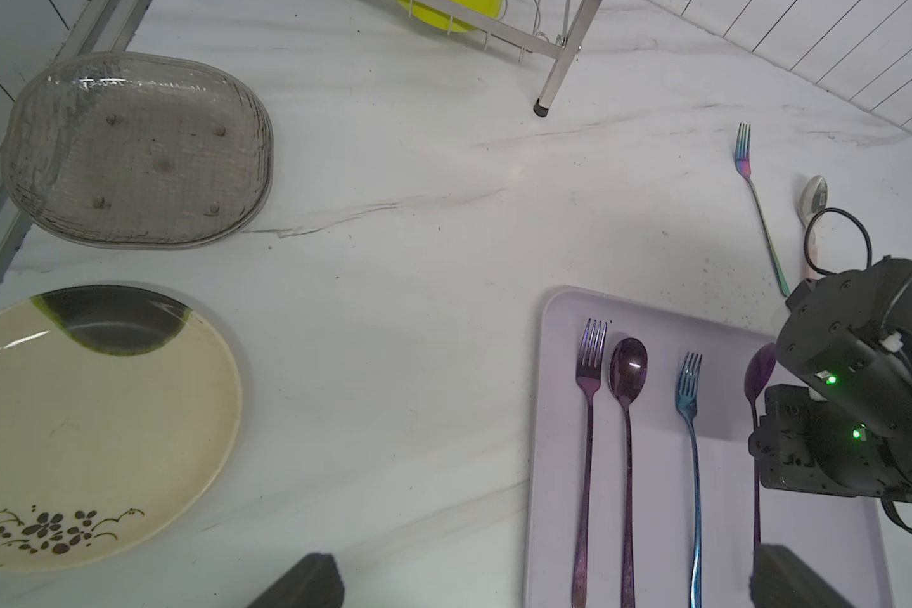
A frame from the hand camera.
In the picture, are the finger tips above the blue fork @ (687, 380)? No.
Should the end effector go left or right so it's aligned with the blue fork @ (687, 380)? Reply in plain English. Right.
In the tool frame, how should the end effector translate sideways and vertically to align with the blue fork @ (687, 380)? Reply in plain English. To center the blue fork @ (687, 380) on the tool axis, the gripper moves 16.2 cm to the right and 14.4 cm down.
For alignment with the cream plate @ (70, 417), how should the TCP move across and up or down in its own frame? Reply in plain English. Move 26.4 cm to the left and 7.1 cm down.
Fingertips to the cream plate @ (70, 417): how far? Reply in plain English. Estimated at 30.6 cm.
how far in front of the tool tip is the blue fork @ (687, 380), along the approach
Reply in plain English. Approximately 28.1 cm.
